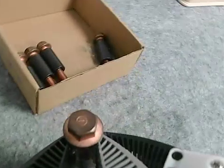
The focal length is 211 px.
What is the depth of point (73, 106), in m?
0.259
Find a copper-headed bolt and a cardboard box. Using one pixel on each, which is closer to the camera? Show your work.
Copper-headed bolt: at (83, 126), depth ≈ 10.1 cm
Cardboard box: at (87, 83), depth ≈ 25.0 cm
Compare the depths: 10.1 < 25.0
Closer: copper-headed bolt
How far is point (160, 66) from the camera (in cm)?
33.2
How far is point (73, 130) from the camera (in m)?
0.101
